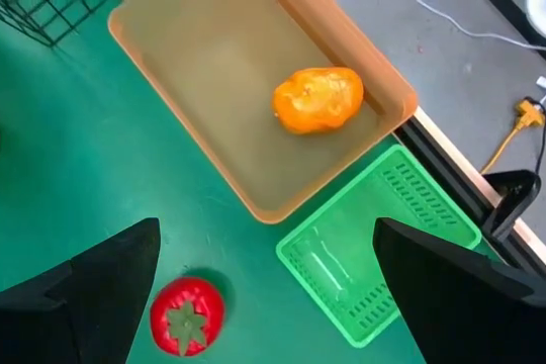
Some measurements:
sideways and vertical correction to aim the gripper at the green bin at pixel (345, 243)?
A. 3.7 in right, then 5.0 in down B. 3.7 in left, then 5.0 in up C. 3.7 in right, then 5.0 in up D. 3.7 in left, then 5.0 in down

A.

The green bin at pixel (345, 243): still ahead of the fingertips after they advance 15 in in the direction they face?
A. No B. Yes

A.

